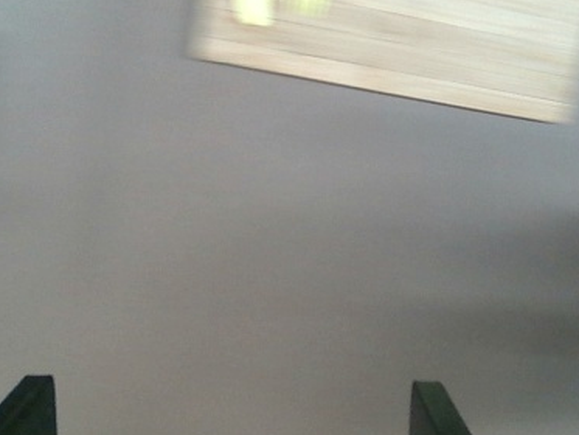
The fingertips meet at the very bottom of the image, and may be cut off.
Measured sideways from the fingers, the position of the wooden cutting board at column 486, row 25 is 0.193 m to the right.
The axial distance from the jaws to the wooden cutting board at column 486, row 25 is 0.365 m.
